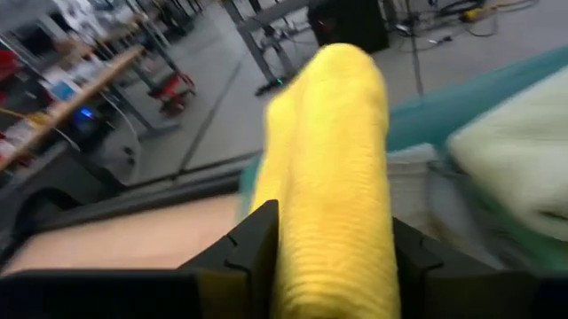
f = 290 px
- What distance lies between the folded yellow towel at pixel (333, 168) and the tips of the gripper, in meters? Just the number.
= 0.031
